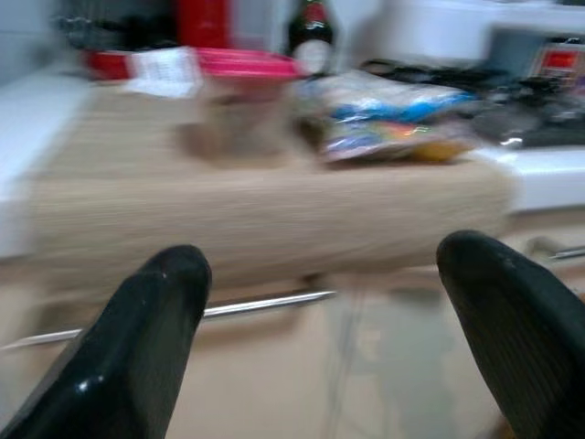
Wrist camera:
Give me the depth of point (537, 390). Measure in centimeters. ~7 centimeters
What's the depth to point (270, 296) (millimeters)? ~304 millimeters
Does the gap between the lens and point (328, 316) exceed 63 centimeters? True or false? False
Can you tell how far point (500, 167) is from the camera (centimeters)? ~33 centimeters
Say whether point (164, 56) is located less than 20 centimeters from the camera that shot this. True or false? False
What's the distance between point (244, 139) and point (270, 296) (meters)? ~0.13 meters
